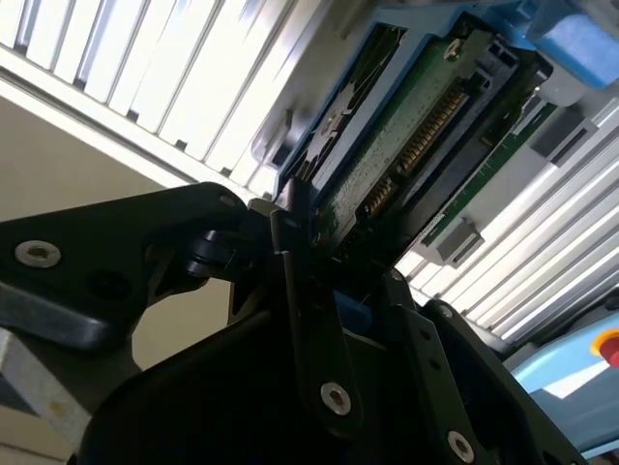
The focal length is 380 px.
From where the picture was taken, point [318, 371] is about 6.7 centimetres away.
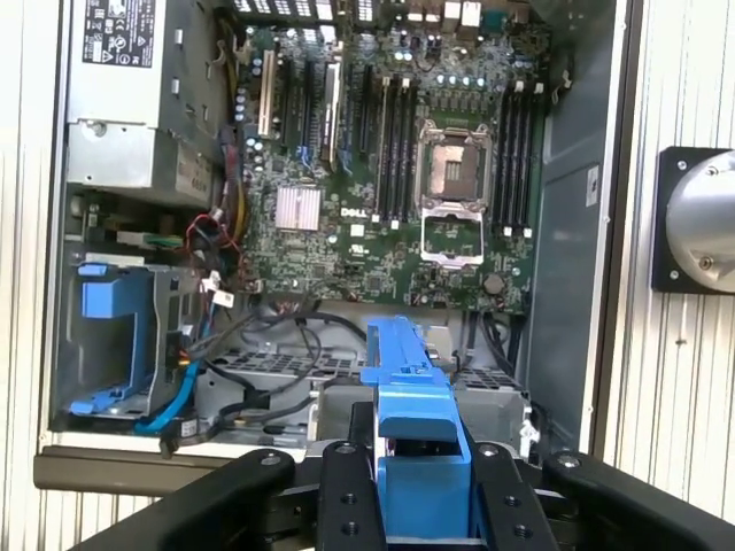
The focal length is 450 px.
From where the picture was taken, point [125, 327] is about 41.7 centimetres away.
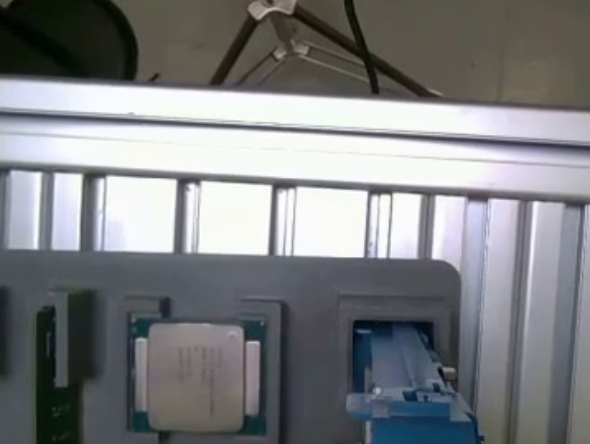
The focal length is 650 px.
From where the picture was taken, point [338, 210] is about 26.7 centimetres away.
